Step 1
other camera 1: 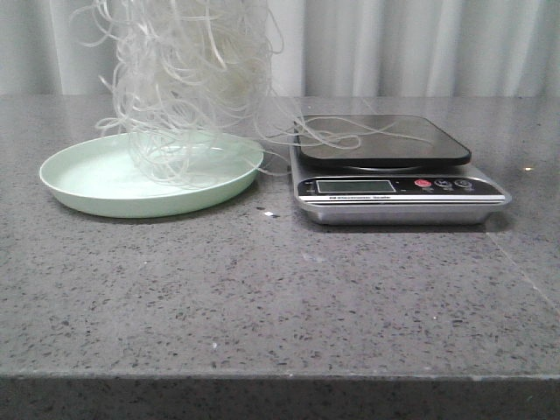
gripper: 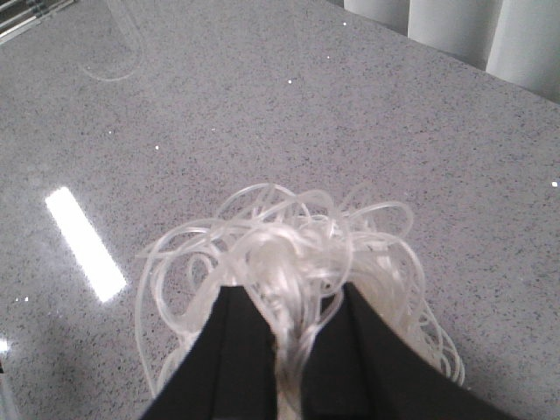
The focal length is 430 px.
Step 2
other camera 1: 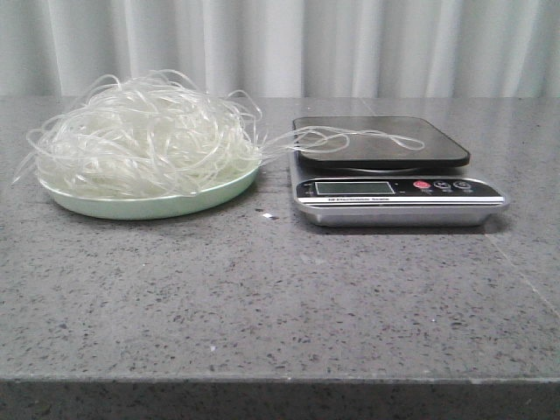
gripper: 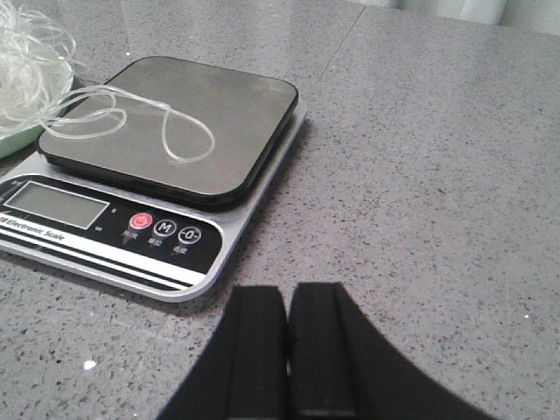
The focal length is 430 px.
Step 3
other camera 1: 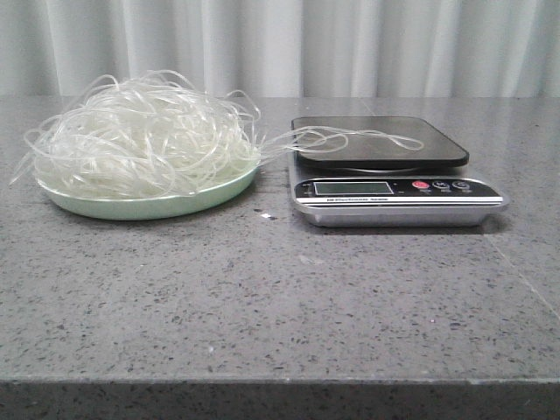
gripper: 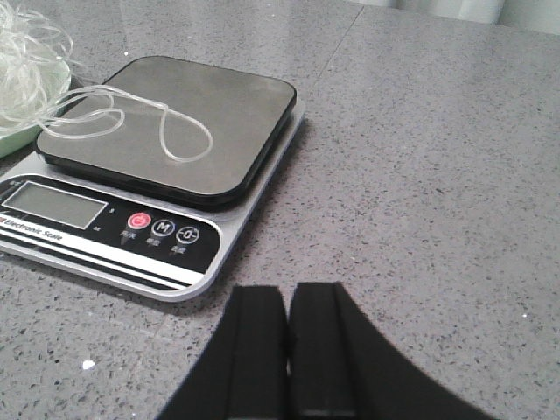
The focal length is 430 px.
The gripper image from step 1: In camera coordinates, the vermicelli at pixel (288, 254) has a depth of 11.4 centimeters.
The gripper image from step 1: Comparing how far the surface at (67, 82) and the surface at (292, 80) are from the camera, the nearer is the surface at (292, 80).
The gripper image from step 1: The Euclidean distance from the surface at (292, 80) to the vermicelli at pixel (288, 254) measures 54.0 centimeters.
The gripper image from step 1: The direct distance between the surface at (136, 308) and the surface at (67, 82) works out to 47.4 centimeters.
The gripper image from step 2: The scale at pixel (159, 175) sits 24.7 centimeters from the camera.
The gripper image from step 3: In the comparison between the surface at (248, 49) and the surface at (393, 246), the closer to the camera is the surface at (393, 246).
